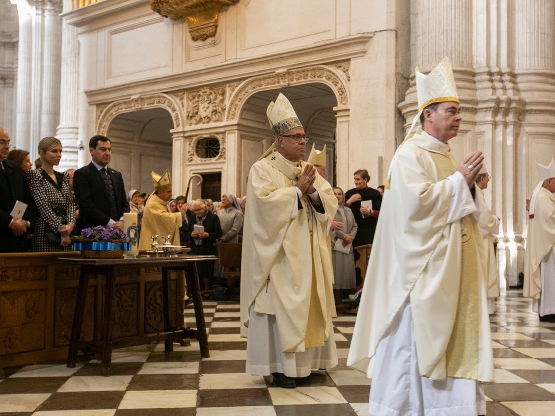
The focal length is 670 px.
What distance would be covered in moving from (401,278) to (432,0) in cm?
825

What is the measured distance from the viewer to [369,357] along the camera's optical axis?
3.35 metres

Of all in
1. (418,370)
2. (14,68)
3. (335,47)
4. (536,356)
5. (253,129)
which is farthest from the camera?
(14,68)

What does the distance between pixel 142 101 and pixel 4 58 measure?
60.6 feet

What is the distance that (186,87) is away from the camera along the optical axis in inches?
549

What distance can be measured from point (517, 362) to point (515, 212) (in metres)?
5.99

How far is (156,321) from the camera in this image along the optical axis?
570cm

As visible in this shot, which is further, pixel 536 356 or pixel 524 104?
pixel 524 104

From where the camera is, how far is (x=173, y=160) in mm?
14426

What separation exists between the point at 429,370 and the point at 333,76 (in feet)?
29.8

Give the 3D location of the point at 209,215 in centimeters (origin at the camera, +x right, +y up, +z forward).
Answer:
(-101, -11, 987)

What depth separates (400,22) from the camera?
431 inches

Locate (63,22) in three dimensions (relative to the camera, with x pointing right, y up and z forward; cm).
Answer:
(-542, 470, 1703)

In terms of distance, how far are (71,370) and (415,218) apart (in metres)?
2.72

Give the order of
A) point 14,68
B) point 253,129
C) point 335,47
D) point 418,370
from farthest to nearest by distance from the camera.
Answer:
point 14,68 → point 253,129 → point 335,47 → point 418,370

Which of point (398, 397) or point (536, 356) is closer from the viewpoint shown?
point (398, 397)

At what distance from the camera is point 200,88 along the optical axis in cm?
1377

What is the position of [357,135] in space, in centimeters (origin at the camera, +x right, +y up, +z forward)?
(135, 122, 1115)

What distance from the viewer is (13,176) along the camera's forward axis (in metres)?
5.13

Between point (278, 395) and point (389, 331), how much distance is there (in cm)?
102

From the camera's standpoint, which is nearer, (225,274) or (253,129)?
(225,274)

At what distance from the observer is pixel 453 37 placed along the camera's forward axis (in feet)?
33.6

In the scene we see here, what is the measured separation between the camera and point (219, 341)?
5.82 meters
